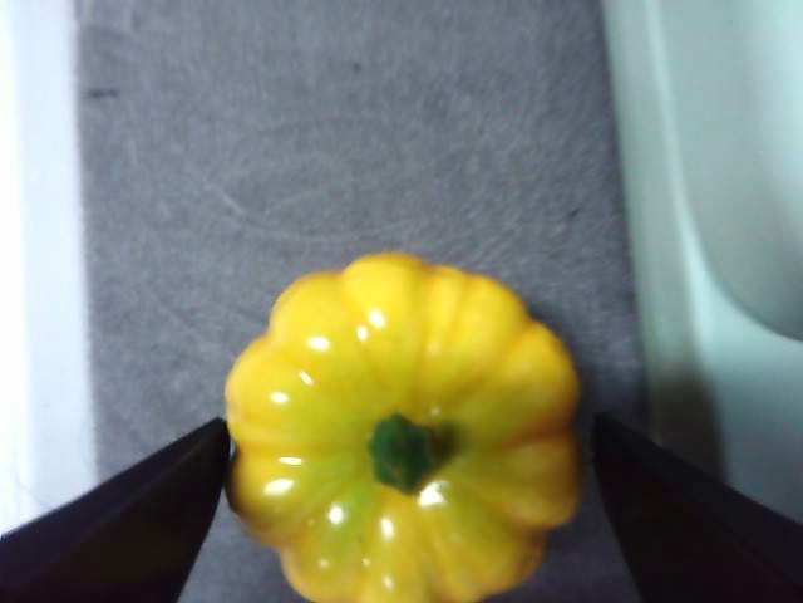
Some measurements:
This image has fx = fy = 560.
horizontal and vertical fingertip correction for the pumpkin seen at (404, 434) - 0.1 inches left, 0.8 inches up
